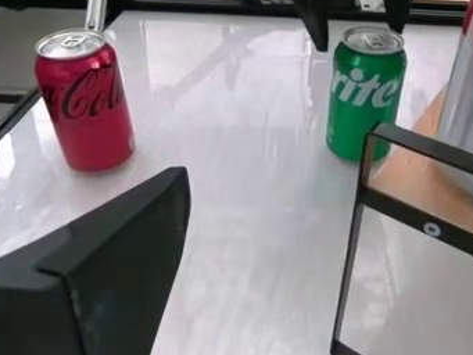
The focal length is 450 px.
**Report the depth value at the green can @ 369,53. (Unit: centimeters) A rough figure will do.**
About 38 cm.

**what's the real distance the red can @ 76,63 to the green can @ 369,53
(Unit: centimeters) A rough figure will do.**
About 24 cm.

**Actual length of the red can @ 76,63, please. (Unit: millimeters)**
About 129 mm.

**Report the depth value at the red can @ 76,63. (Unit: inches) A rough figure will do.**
About 14 in.

